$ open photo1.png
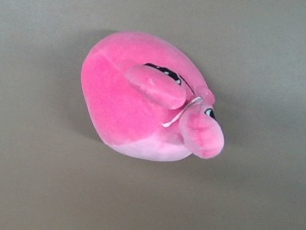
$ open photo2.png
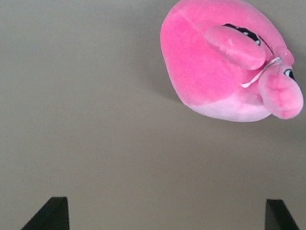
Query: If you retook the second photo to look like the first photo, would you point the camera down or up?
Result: Up.
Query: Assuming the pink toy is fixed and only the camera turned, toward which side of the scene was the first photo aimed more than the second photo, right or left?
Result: Right.
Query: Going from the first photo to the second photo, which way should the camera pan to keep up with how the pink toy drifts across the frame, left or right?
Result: Right.
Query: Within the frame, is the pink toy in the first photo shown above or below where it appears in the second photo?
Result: Below.
